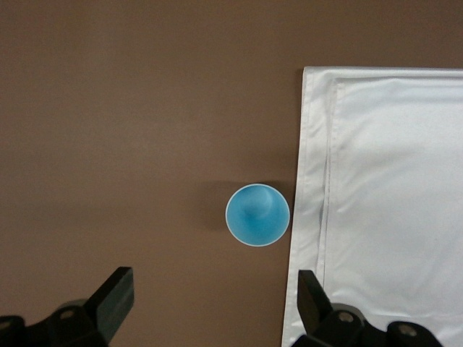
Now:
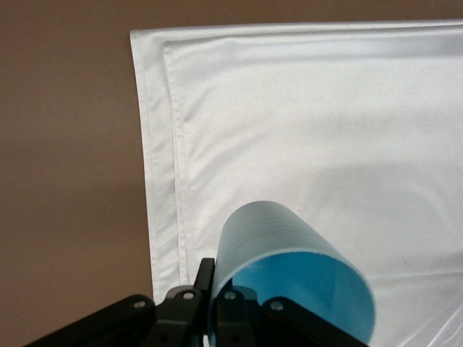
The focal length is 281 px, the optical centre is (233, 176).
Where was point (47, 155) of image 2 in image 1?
[207, 170]
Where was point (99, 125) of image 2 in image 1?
[260, 146]
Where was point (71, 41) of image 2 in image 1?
[247, 71]
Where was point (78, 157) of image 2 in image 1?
[236, 174]
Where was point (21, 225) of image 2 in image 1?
[171, 233]
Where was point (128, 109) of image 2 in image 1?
[289, 134]
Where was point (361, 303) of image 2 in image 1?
out of view
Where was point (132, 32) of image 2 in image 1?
[306, 68]
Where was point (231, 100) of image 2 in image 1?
[384, 133]
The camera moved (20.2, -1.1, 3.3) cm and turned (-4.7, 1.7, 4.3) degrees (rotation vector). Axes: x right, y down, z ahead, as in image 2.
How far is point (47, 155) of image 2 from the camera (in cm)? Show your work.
In image 1: (207, 170)
Lens distortion: small
Without the rotation = (207, 170) rotated by (4.7, -1.7, -4.3) degrees = (197, 149)
Shift in x = 197 - 47 = 150 px
Pixels from centre = 197 - 233 = -36 px
Depth = (focal length * move right - pixels from centre * move ahead) / shift = (281 * 20.2 - (-36) * 3.3) / 150 = (5676.2 - (-118.8)) / 150 = 5795 / 150 = 38.6 cm
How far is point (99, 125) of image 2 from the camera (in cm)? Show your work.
In image 1: (260, 146)
Lens distortion: small
Without the rotation = (260, 146) rotated by (4.7, -1.7, -4.3) degrees = (249, 121)
Shift in x = 249 - 99 = 150 px
Pixels from centre = 249 - 233 = 16 px
Depth = (focal length * move right - pixels from centre * move ahead) / shift = (281 * 20.2 - 16 * 3.3) / 150 = (5676.2 - 52.8) / 150 = 5623.4 / 150 = 37.5 cm
